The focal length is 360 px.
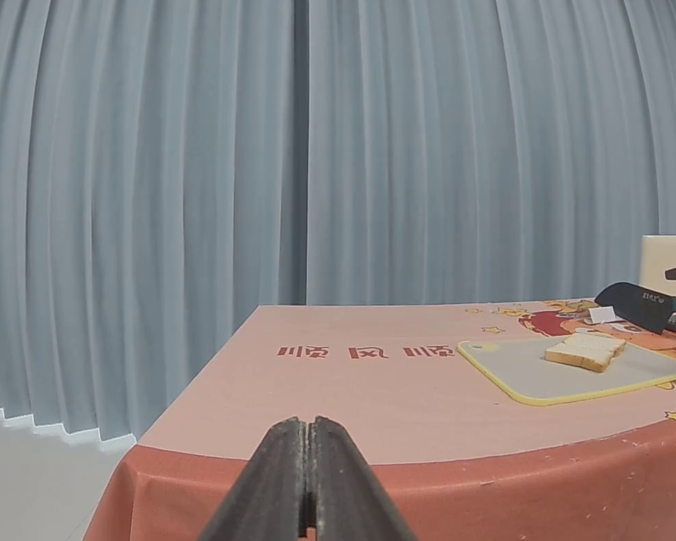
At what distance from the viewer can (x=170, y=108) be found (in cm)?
119.2

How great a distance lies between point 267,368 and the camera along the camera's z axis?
406mm

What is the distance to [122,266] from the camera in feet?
4.09

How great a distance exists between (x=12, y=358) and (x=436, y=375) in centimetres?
183.2

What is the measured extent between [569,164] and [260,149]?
1.23m

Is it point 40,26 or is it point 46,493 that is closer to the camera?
point 46,493

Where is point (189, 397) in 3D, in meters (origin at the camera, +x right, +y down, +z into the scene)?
(-0.137, 0.122, 0.311)

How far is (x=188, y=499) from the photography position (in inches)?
7.48

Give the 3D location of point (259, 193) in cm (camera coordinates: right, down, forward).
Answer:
(-27.7, -27.1, 122.5)

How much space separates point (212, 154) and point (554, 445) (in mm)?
1289

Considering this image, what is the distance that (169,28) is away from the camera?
3.787ft

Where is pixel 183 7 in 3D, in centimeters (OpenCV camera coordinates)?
(-60.8, -107.1, 114.2)

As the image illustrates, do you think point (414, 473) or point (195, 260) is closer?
point (414, 473)

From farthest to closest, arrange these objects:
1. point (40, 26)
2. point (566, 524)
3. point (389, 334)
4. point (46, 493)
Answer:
point (40, 26) > point (46, 493) > point (389, 334) > point (566, 524)

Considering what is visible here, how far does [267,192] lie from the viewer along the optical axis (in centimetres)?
122.4

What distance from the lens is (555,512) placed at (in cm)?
20.1

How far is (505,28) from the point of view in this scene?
1.23m

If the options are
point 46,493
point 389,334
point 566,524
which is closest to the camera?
point 566,524

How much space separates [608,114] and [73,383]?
2599 millimetres

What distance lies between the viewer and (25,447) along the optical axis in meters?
1.10

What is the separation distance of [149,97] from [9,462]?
159.6cm

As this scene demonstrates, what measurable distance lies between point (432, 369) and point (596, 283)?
135.6 centimetres

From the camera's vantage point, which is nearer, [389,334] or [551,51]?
[389,334]
